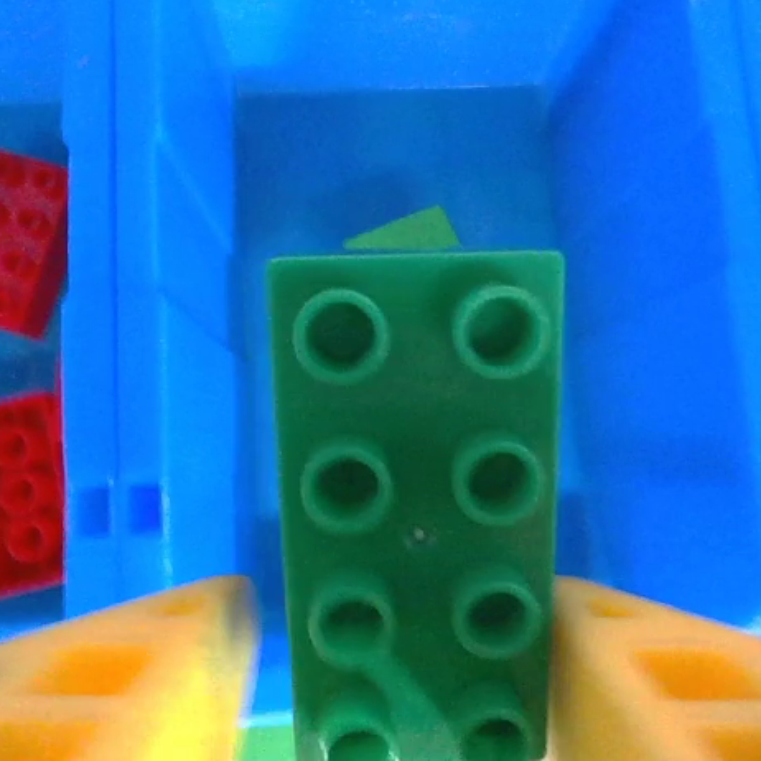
Seen from the wrist camera, the green eight-stud lego at pixel (417, 498) is offset from the fingertips by 0.3 cm right.
In the gripper's camera frame, the direction toward the green eight-stud lego at pixel (417, 498) is up.
The z-distance from the camera to the green eight-stud lego at pixel (417, 498) is 7.5 cm.
